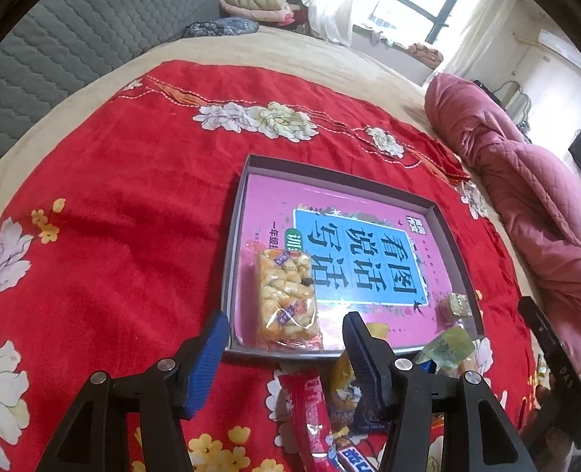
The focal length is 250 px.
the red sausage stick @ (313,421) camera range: 0.136 metres.
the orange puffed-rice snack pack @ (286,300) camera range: 0.185 metres.
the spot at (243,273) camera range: 0.221 metres.
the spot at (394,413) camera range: 0.059 metres.
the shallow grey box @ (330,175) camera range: 0.318 metres.
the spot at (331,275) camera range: 0.249 metres.
